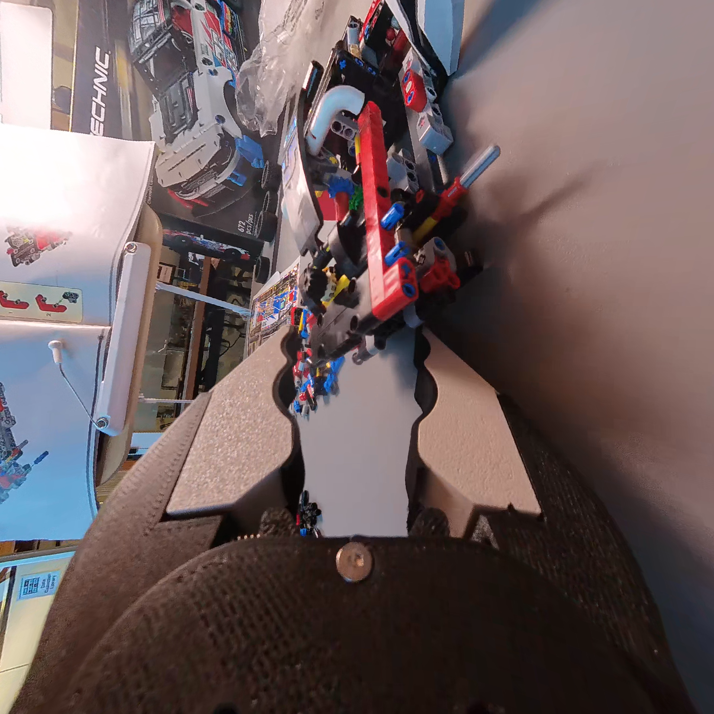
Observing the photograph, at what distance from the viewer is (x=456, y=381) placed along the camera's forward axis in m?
0.098

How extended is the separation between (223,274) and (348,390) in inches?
74.05

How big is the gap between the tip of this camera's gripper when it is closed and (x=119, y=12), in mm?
575

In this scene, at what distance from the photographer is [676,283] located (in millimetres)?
77

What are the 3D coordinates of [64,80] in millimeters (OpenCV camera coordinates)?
(-423, -400, 433)

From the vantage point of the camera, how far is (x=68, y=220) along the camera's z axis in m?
0.333

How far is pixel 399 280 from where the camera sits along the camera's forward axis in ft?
0.304

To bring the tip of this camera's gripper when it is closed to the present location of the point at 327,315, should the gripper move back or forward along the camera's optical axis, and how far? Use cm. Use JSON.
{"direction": "back", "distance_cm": 1.8}

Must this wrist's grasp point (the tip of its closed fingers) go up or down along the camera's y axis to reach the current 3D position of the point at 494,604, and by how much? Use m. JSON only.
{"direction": "down", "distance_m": 0.052}

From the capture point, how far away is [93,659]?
0.041 meters

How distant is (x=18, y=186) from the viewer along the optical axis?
1.110 ft

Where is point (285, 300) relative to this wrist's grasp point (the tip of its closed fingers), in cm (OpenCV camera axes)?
(-8.8, -5.5, 21.6)

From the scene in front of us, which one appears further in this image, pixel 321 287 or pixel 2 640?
pixel 2 640

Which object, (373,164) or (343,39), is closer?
(373,164)

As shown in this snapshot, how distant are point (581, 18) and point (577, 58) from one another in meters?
0.014

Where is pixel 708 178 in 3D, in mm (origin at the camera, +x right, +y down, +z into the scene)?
(87, -44, 74)

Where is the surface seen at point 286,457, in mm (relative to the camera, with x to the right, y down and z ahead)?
(-17, 24, 72)

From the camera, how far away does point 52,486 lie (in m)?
0.306

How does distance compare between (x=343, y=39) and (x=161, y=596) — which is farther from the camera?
(x=343, y=39)

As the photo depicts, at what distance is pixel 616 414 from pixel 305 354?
233 millimetres

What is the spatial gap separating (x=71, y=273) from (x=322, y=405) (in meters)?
0.313

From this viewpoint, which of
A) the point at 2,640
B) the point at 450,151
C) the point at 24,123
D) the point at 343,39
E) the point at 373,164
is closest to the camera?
the point at 373,164

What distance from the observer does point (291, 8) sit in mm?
300

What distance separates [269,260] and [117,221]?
0.190 m

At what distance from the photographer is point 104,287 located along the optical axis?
1.060 feet

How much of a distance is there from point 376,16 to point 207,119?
1.290ft

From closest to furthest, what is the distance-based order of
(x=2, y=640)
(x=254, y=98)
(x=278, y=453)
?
(x=278, y=453)
(x=254, y=98)
(x=2, y=640)
